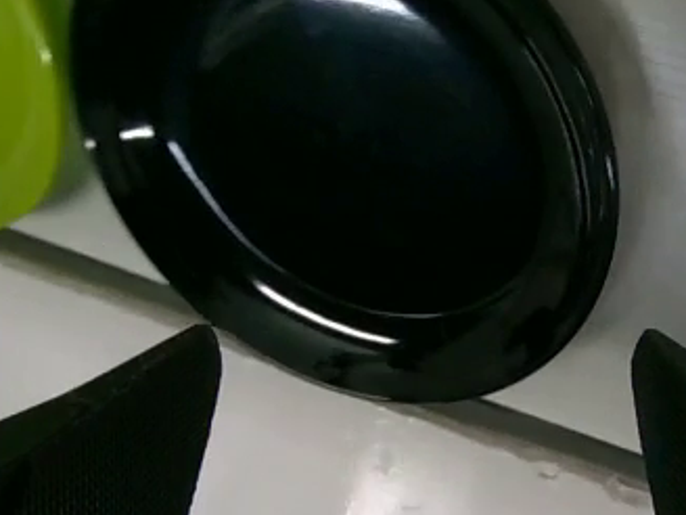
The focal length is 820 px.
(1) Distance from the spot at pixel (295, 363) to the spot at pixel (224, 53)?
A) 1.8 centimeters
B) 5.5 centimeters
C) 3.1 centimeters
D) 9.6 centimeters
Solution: D
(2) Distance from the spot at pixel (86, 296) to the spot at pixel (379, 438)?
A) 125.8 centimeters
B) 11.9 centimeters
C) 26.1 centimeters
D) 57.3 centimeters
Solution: B
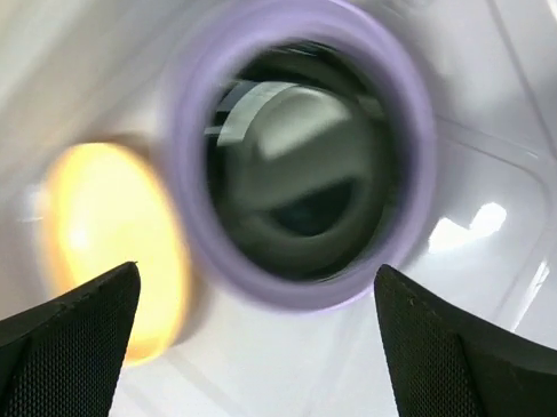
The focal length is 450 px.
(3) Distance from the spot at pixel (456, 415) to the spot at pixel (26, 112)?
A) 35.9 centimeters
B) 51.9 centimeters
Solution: A
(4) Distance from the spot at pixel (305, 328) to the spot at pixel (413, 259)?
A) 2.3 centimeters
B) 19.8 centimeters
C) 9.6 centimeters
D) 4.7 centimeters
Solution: C
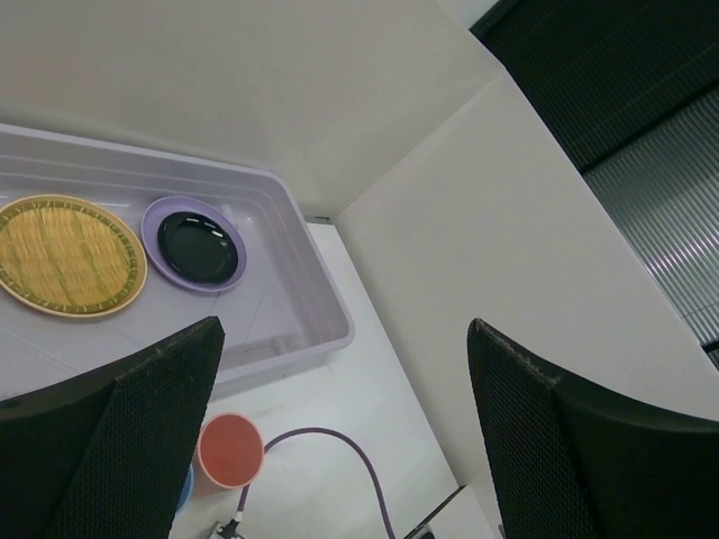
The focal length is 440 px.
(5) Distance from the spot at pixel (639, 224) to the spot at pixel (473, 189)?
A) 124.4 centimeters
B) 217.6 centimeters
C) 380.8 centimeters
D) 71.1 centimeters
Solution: A
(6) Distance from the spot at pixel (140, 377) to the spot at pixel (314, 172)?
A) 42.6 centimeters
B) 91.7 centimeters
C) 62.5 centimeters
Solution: B
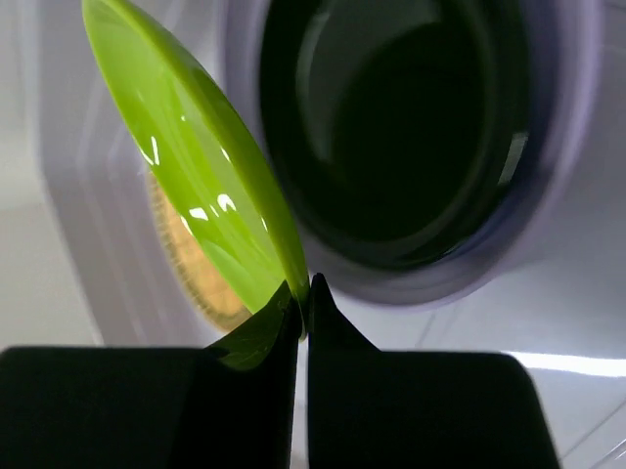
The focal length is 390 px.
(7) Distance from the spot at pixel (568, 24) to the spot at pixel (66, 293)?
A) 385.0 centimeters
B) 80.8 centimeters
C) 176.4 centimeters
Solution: B
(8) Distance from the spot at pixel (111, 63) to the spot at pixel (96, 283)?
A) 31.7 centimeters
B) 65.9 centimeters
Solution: A
